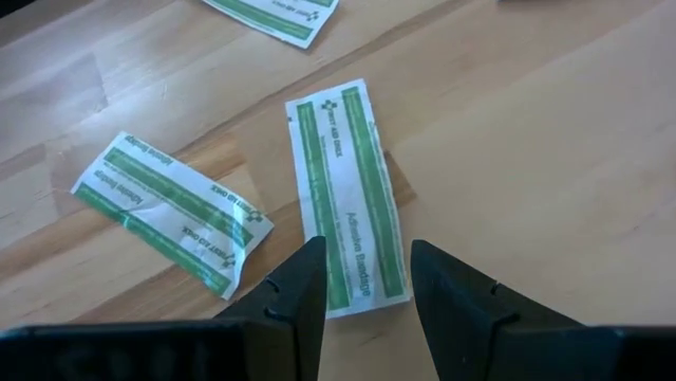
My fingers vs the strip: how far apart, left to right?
0.9 centimetres to the left.
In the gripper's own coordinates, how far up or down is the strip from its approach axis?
1.3 centimetres up.
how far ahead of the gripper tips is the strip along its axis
2.4 centimetres.
